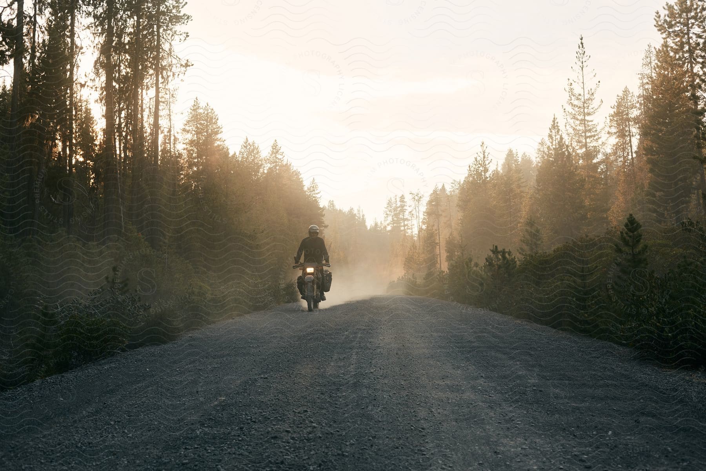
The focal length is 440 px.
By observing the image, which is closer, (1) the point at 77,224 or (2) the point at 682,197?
(1) the point at 77,224

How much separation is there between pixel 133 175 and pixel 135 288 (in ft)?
37.4

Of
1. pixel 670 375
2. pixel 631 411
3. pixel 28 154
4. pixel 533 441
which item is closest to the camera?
pixel 533 441

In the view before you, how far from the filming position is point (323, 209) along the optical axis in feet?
188

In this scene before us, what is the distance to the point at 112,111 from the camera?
20.2 meters

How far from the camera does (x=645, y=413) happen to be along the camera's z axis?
13.0ft

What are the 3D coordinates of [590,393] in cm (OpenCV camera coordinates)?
(246, 164, 458)

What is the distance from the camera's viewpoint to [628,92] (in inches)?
2379

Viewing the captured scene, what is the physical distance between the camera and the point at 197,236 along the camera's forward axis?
73.2ft

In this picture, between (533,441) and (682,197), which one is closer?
(533,441)

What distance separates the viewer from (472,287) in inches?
729

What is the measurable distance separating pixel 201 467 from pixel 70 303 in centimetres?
985

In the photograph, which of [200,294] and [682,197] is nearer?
[200,294]

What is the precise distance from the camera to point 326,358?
20.9ft

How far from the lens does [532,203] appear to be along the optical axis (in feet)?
181

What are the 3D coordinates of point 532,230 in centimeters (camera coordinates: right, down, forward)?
(1462, -37, 3591)

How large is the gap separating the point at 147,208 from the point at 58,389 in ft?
65.0

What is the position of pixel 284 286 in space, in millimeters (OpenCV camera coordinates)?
(-3129, 2335, 20312)

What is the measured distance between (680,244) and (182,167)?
40510mm

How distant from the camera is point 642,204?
1526 inches

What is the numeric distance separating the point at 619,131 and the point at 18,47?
64928 mm

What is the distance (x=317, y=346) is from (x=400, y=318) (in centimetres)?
424

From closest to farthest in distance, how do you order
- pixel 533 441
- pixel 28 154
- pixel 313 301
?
pixel 533 441
pixel 313 301
pixel 28 154
